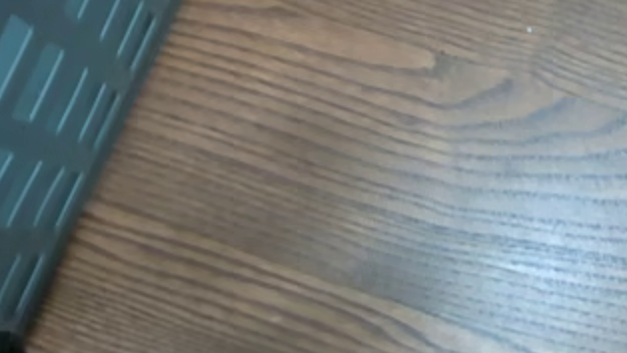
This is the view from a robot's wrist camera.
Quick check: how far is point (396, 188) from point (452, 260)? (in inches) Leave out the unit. 1.7
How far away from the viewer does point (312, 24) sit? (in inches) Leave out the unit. 13.0
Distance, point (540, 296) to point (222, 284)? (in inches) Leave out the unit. 5.9
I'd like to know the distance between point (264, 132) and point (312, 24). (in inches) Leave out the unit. 2.4
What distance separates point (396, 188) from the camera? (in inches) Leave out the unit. 12.4
